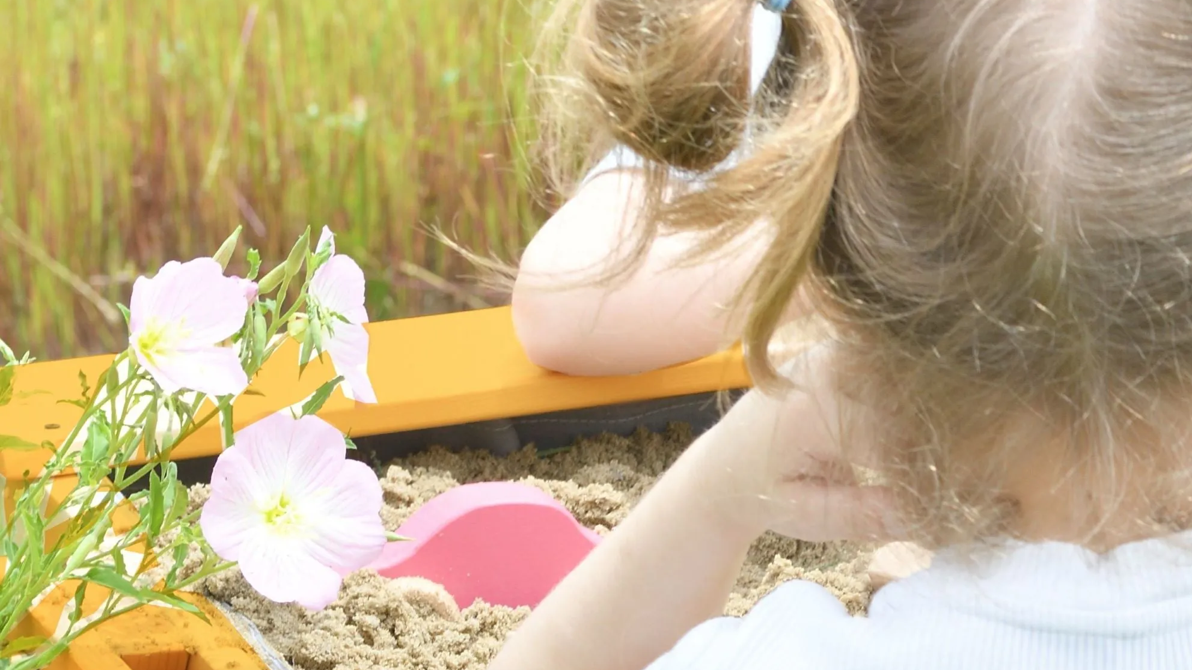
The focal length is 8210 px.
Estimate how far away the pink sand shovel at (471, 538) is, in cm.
273.4
